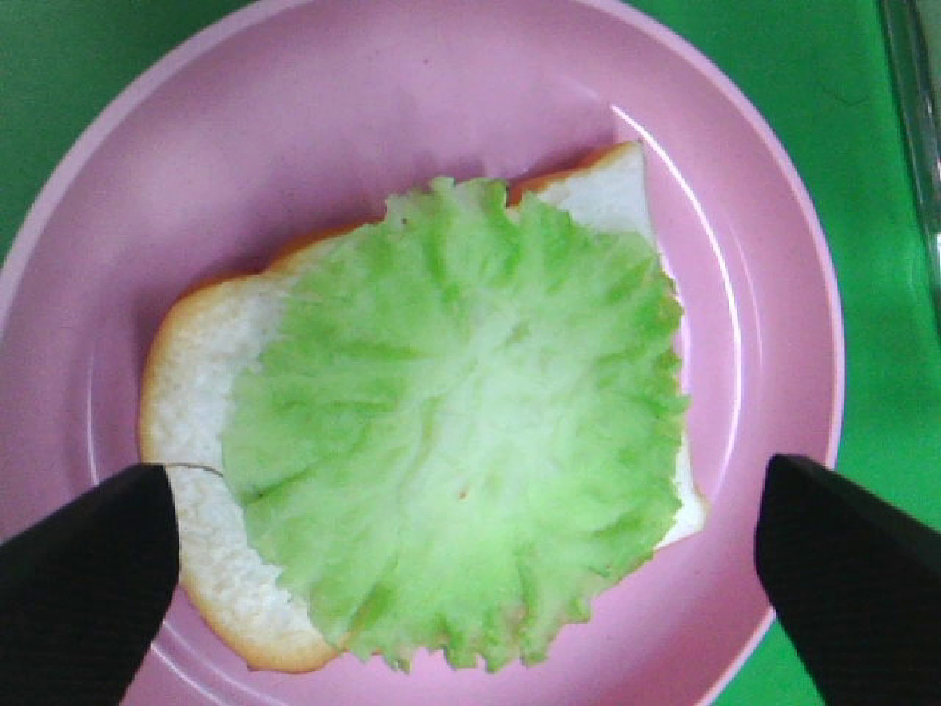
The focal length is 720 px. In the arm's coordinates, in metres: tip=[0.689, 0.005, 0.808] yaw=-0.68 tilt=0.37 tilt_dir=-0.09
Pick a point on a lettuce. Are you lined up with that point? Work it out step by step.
Lettuce: pixel (456, 456)
Where the gripper would land: (395, 422)
Error right in the image ≈ 0.015 m
Error up in the image ≈ -0.009 m
Image right, in the arm's axes = (cos(yaw), sin(yaw)) = (cos(-0.68), sin(-0.68)) = (0.778, -0.629)
Image up, in the arm's axes = (-sin(yaw), cos(yaw)) = (0.629, 0.778)
Move = error right * image right + error up * image up = 0.015 * (0.778, -0.629) + (-0.009) * (0.629, 0.778) = (0.006, -0.016) m
Target = tip + move = (0.689, 0.005) + (0.006, -0.016) = (0.695, -0.011) m
Length of the move = sqrt(0.006^2 + (-0.016)^2) = 0.017 m
Lined up (within 0.02 m)? 0.017 < 0.02, so yes
